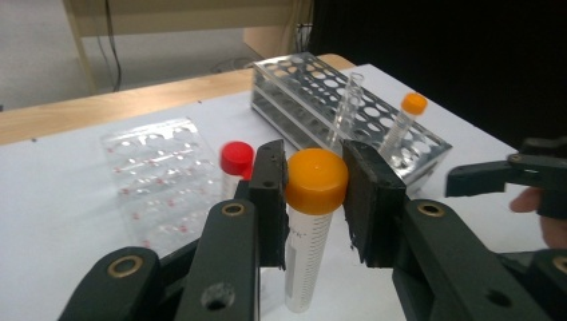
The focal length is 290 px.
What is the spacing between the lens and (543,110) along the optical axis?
0.860m

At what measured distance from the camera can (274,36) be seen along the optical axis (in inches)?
76.65

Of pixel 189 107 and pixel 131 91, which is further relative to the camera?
pixel 131 91

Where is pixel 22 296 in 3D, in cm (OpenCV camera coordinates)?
(-19.0, 10.0, 21.1)

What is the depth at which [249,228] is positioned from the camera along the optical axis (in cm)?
6.5

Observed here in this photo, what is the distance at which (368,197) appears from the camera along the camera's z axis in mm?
80

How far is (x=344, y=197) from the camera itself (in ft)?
0.335

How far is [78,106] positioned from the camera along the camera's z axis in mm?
407

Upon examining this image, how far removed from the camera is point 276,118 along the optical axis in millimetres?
397

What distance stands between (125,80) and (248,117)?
1.560m

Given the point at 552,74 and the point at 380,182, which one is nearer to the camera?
the point at 380,182

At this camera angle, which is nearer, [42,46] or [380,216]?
[380,216]

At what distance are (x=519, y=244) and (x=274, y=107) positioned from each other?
0.334 metres

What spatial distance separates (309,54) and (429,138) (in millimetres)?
217

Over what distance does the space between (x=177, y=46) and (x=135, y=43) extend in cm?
27.8

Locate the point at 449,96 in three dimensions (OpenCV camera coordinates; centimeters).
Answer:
(62.7, -23.5, 107.6)

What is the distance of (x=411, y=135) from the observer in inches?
12.46

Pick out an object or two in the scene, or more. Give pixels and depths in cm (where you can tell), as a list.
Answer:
- metal rack (314, 86): 36.5 cm
- clear uncapped tube (348, 100)
- orange-capped graduated tube (314, 221)
